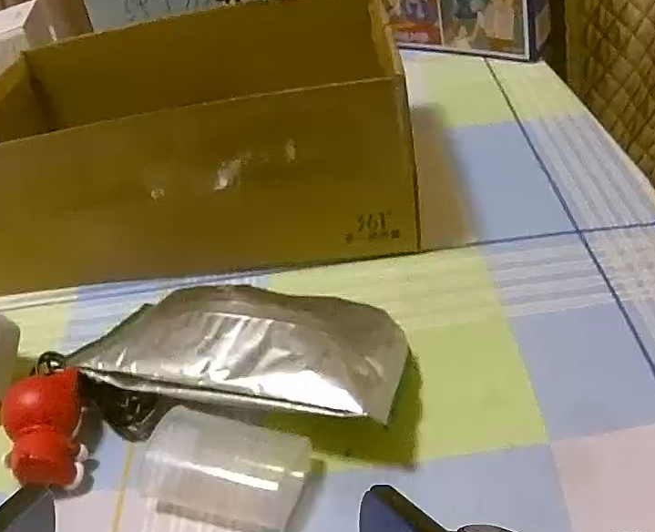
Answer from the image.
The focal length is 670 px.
Q: Find the distance between the spot at pixel (20, 293) and the camera. I need it in m. Roughly is fine. Leave out the unit.
A: 0.52
Q: I want to know how far the spot at pixel (10, 109) is from the camera. I need it in m. Roughly is fine. Leave out the unit.
A: 0.57
Q: distance camera the spot at pixel (219, 219)
I need it in m. Roughly is fine. Leave out the unit.
A: 0.47
Q: From the camera, how far is the spot at pixel (424, 486) in m? Roughly is fine. Leave out the unit.
A: 0.34
Q: what depth is the spot at pixel (570, 501) at
I need it in m. Roughly is fine. Leave out the unit.
A: 0.32
Q: How far away from the viewer does the spot at pixel (576, 482) sit in m? Roughly is fine. Leave out the unit.
A: 0.33
